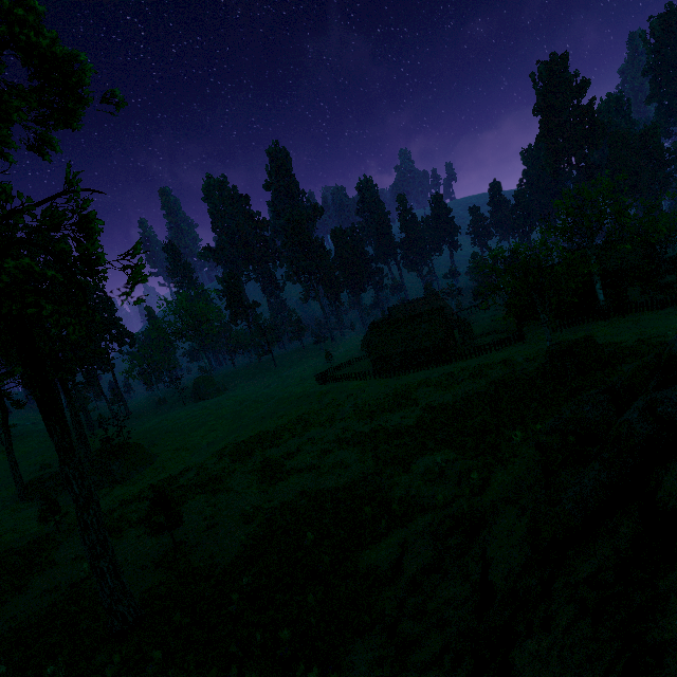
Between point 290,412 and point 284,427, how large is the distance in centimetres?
392

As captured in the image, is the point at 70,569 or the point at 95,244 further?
the point at 70,569

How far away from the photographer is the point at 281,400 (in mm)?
46156

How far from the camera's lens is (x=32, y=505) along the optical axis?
36.3 meters

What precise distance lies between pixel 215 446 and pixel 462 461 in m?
31.2

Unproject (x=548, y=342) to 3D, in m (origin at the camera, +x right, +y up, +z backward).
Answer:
(16.38, -0.29, -26.41)

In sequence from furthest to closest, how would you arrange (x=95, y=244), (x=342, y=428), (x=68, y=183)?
(x=342, y=428), (x=95, y=244), (x=68, y=183)

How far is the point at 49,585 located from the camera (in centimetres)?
1897

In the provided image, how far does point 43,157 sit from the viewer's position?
40.3ft

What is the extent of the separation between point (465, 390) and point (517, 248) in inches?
507

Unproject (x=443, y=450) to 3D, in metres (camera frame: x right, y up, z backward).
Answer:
(5.29, -5.61, -17.02)

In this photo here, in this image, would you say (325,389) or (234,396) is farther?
(234,396)

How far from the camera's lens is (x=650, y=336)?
1170 inches

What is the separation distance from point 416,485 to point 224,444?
2867 cm

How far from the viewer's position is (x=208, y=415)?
5603cm

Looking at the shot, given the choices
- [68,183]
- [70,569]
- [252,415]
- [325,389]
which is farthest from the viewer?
[252,415]

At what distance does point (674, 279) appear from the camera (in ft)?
175

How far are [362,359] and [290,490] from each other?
145 feet

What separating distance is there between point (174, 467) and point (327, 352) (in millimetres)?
37868

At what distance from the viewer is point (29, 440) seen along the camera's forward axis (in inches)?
2598

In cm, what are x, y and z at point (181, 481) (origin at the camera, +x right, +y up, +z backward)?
(-1383, -1262, -2981)

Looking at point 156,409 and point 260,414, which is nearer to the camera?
point 260,414

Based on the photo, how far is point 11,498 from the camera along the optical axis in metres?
40.3
